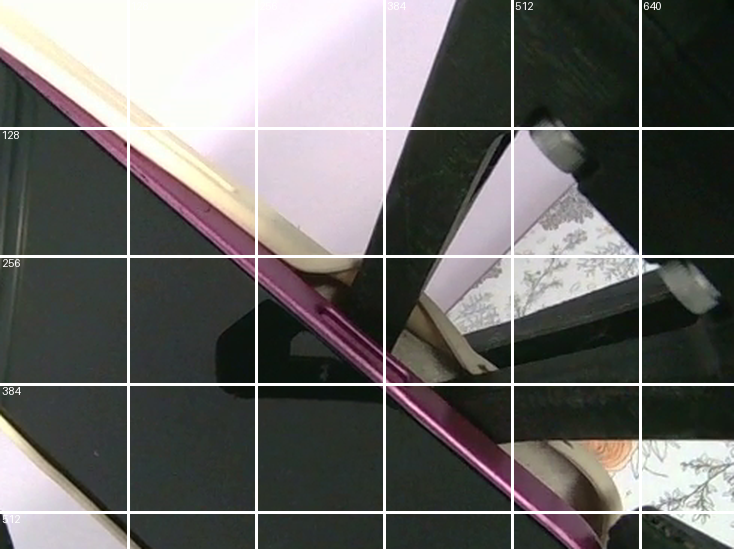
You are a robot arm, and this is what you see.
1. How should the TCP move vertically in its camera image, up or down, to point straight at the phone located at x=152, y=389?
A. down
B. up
B. up
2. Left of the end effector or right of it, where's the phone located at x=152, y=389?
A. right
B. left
B. left
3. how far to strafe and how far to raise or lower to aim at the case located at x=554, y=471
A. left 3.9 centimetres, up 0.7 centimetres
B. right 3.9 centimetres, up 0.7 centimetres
B. right 3.9 centimetres, up 0.7 centimetres
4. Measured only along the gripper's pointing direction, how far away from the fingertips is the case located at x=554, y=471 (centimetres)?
0.9 centimetres.
